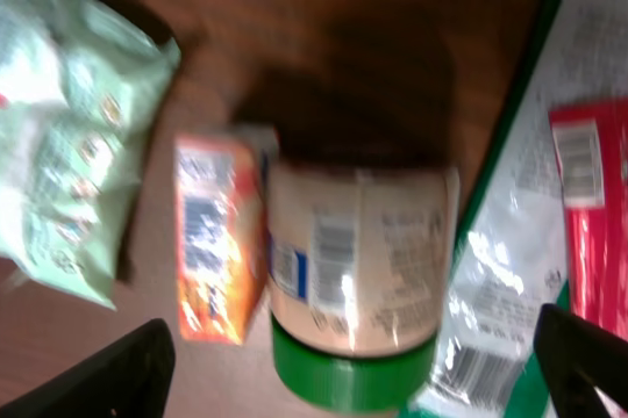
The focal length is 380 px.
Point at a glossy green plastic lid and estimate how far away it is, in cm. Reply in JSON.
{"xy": [349, 384], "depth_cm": 12.2}
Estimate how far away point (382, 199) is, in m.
0.10
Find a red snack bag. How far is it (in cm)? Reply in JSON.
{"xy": [597, 143], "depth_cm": 14.6}
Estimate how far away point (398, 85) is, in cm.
15.9
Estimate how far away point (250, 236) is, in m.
0.13
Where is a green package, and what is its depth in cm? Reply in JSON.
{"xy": [77, 58], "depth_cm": 13.4}
